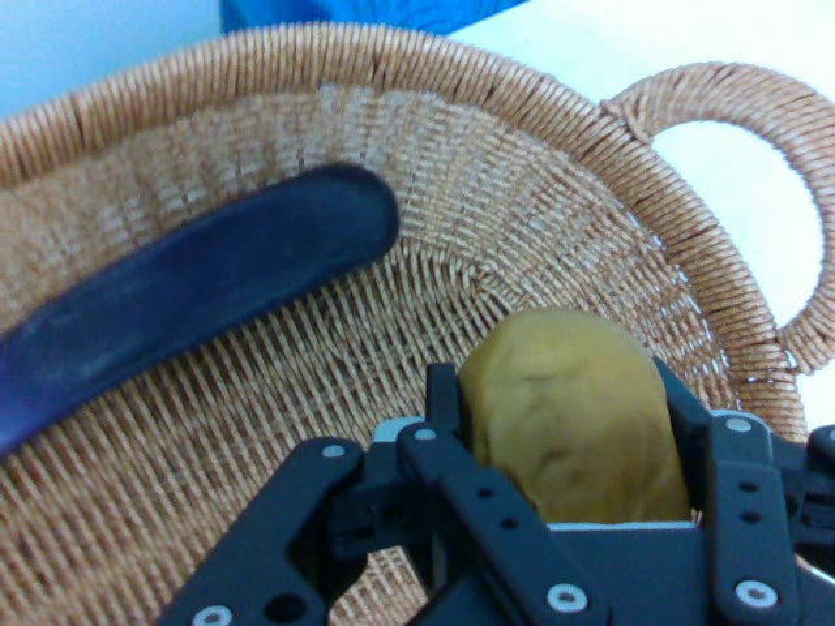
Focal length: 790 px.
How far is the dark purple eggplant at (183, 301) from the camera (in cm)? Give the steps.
True span ≈ 3.5 cm
Edges: (152, 243), (205, 342)
Span in pixels = √((205 − 152)² + (342 − 243)²) = 112 px
Distance from the camera = focal length × true span ÷ span in pixels = 790 × 3.5 ÷ 112 = 24.7 cm
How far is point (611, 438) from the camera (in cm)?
15.0
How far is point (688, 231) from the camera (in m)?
0.27
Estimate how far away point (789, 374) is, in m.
0.25
